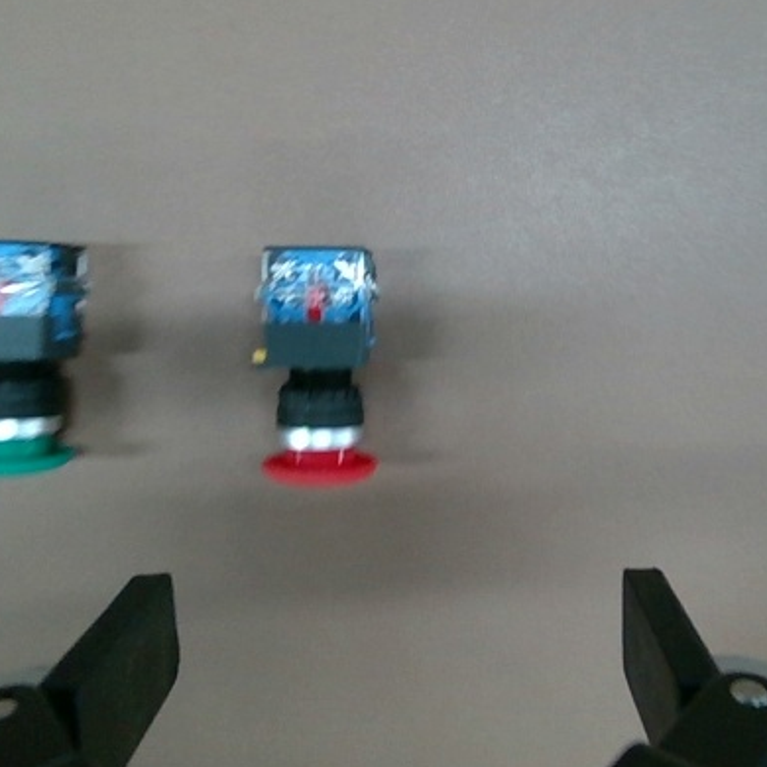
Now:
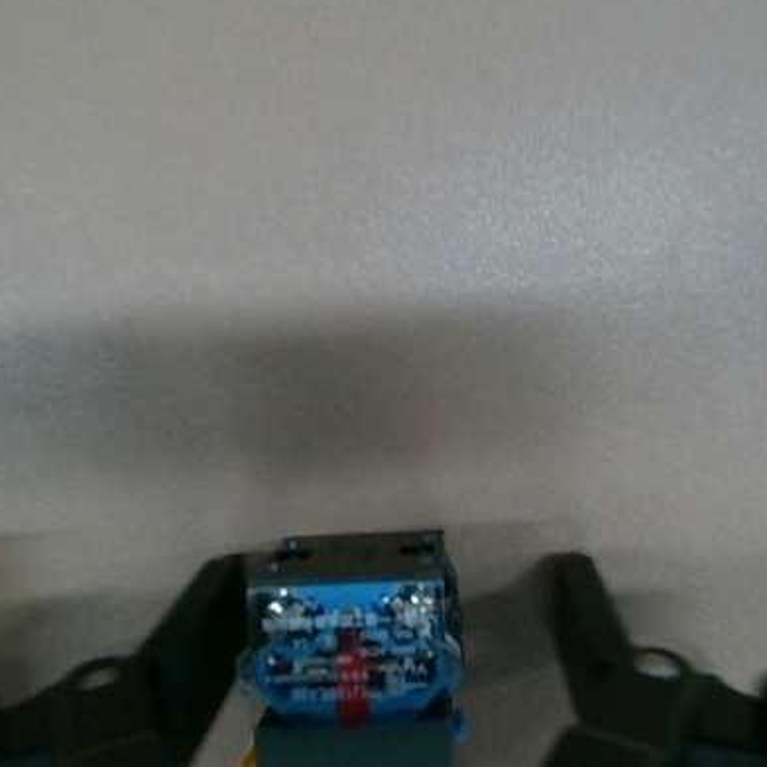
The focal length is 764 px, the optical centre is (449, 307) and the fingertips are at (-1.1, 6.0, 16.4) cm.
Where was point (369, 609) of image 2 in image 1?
[326, 264]
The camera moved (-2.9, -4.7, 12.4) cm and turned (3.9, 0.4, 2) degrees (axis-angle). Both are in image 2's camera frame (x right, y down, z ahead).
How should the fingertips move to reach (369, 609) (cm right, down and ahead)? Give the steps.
Same point in image 1: (326, 264)
Lens distortion: small
Without the rotation = (326, 264) rotated by (-3.9, -0.4, -2) degrees = (320, 320)
Parallax in y = 320 - 609 = -289 px
Pixels from centre = 320 - 307 = 13 px
Depth = (focal length * move down - pixels from centre * move ahead) / parallax = (764 * (-4.7) - 13 * 12.4) / (-289) = (-3590.8 - 161.2) / (-289) = -3752 / (-289) = 13.0 cm
Right of the camera = (x - centre x) * depth / focal length = (369 - 449) * 13.0 / 764 = -1.4 cm
Down from the camera = (y - centre y) * depth / focal length = (609 - 307) * 13.0 / 764 = 5.1 cm
From the fingertips = (right, down, depth) - fingertips = (-1.4, 5.1, 13.0) - (-1.1, 6.0, 16.4) = (-0.3, -0.9, -3.4) cm
Between the fingers? maybe
